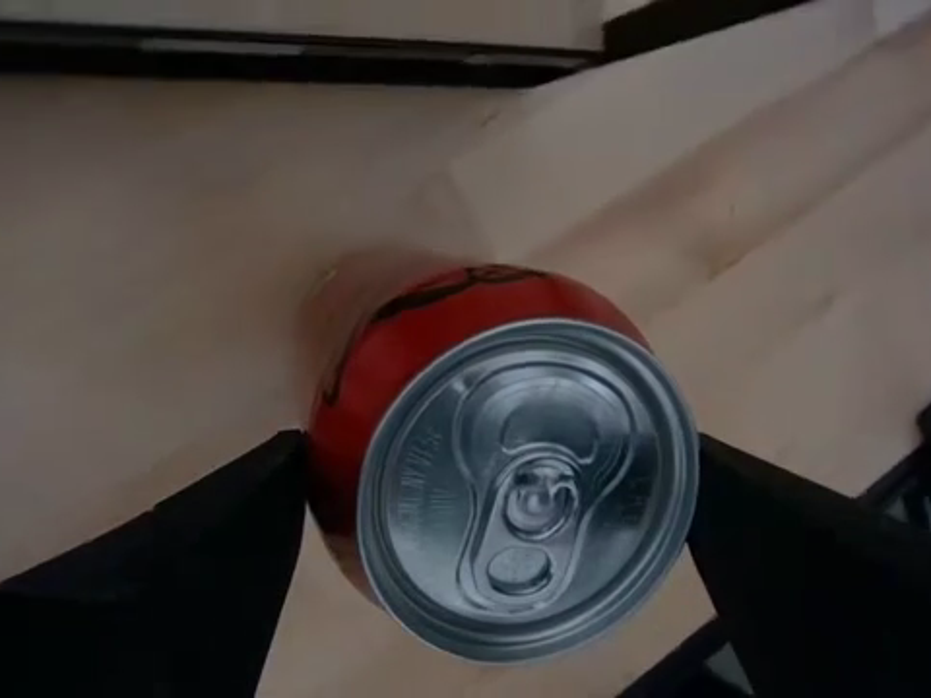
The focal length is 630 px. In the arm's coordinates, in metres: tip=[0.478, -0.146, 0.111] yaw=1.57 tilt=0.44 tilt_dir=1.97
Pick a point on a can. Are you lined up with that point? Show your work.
Can: pixel (503, 427)
Where the gripper would land: (494, 465)
Error right in the picture ≈ -0.006 m
Error up in the picture ≈ 0.011 m
Picture right, in the arm's axes = (cos(yaw), sin(yaw)) = (cos(1.57), sin(1.57)) = (0.001, 1.000)
Picture up, in the arm's axes = (-sin(yaw), cos(yaw)) = (-1.000, 0.001)
Move = error right · picture right + error up · picture up = -0.006 · (0.001, 1.000) + 0.011 · (-1.000, 0.001) = (-0.011, -0.006) m
New position = tip + move = (0.478, -0.146) + (-0.011, -0.006) = (0.467, -0.152) m
Distance to move = √((-0.011)² + (-0.006)²) = 0.013 m
Lined up (within 0.02 m)? 0.013 < 0.02, so yes
